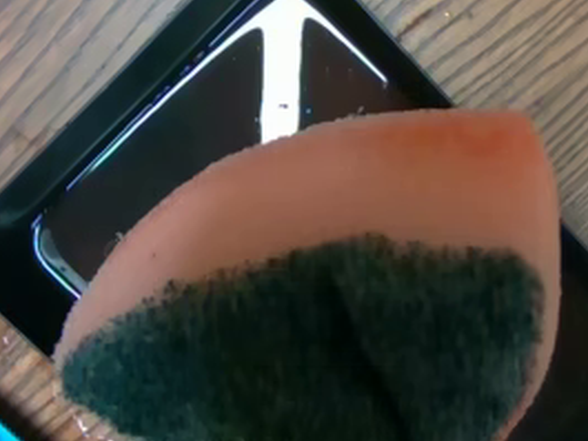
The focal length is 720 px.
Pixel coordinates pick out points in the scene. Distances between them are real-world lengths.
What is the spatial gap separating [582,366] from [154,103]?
0.223m

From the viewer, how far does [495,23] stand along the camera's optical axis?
305 millimetres

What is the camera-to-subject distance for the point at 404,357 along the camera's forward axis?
6.9cm

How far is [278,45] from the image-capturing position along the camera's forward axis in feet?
1.021

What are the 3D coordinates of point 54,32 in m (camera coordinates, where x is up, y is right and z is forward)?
(0.081, -0.101, 0.328)

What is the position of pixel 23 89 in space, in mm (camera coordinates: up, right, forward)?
(57, -116, 332)

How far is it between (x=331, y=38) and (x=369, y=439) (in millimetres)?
257

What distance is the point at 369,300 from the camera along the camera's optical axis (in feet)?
0.225

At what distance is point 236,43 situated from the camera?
313mm

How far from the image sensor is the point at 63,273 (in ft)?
1.106

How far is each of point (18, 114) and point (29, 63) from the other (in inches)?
0.89

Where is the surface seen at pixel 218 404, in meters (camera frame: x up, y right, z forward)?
(-0.018, -0.007, 0.072)

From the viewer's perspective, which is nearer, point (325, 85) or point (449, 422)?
point (449, 422)

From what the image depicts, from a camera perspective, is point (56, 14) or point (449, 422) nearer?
point (449, 422)

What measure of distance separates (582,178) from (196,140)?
171mm

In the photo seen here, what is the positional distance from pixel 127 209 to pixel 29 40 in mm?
83

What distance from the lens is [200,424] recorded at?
7.4 cm

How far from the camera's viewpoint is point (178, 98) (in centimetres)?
32.0

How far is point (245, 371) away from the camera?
0.071 meters

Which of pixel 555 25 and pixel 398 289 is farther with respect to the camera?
pixel 555 25

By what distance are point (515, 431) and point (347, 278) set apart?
0.283 metres
